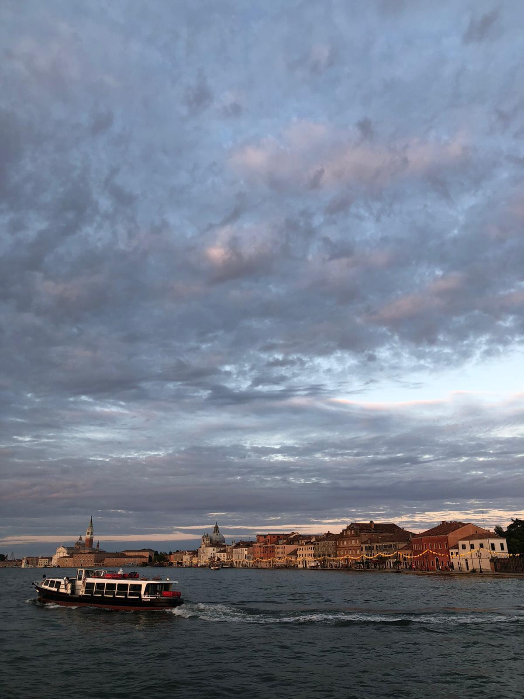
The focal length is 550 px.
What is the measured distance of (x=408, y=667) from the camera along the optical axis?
99.7 ft

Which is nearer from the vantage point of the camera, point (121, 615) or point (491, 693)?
point (491, 693)

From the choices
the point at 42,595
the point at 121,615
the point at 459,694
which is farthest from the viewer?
the point at 42,595

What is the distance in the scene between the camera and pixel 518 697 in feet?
80.6

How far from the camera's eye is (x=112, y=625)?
161 ft

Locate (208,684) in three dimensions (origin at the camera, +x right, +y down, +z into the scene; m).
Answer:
(-2.77, 17.45, 28.55)

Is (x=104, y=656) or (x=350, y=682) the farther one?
(x=104, y=656)

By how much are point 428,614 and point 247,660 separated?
2360 cm

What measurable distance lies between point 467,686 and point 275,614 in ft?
97.5

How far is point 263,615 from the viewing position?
2094 inches

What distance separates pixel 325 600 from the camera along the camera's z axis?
67125 mm

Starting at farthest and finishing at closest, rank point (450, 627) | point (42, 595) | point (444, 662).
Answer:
point (42, 595), point (450, 627), point (444, 662)

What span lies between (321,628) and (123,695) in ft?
71.7

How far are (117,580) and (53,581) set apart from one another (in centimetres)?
1249

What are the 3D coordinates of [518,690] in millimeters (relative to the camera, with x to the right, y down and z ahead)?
(12043, 15972, 25656)

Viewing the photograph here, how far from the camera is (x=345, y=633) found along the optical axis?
4162 centimetres

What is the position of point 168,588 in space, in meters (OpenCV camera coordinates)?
(-10.70, 27.43, 62.81)

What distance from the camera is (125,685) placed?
93.2ft

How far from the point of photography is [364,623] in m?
46.0

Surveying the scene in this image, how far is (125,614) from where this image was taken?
56.2m

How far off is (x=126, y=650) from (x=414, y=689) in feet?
67.0

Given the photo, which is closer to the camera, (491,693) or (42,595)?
(491,693)

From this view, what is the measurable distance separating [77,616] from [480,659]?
134 ft
